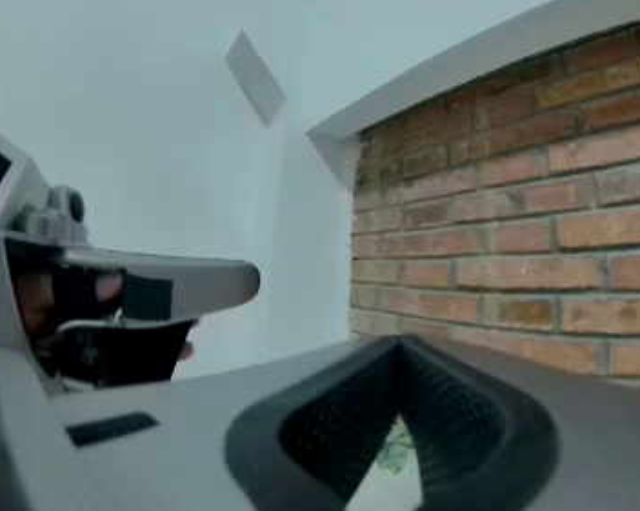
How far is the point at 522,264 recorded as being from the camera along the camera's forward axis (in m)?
0.339

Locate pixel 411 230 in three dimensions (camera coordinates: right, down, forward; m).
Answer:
(0.184, -0.048, 0.532)

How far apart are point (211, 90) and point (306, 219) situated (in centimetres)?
44.2

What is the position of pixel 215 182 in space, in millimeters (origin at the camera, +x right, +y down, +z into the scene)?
(-269, -173, 684)

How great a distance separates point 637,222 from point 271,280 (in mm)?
648

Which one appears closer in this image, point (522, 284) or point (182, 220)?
point (522, 284)

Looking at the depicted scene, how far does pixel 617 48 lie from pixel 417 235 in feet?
1.625

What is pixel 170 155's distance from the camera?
0.626 metres

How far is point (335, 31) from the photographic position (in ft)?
1.825

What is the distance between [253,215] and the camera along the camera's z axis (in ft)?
2.317

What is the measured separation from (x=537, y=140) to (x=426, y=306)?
1.167 ft

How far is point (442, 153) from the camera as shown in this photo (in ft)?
1.542

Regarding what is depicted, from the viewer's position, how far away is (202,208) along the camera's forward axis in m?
0.672

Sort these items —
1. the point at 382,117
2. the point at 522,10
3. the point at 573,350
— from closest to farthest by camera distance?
the point at 522,10, the point at 573,350, the point at 382,117

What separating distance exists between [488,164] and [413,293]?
0.284 metres

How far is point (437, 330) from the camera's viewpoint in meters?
0.467

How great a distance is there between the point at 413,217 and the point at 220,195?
0.477 meters

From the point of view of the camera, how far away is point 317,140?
0.664 metres

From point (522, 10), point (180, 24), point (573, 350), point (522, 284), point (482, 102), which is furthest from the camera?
point (180, 24)

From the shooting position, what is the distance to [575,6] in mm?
148

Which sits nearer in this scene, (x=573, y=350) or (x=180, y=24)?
(x=573, y=350)

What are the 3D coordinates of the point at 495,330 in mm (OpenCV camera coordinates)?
(264, 129, 373)

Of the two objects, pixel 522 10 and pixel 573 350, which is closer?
pixel 522 10
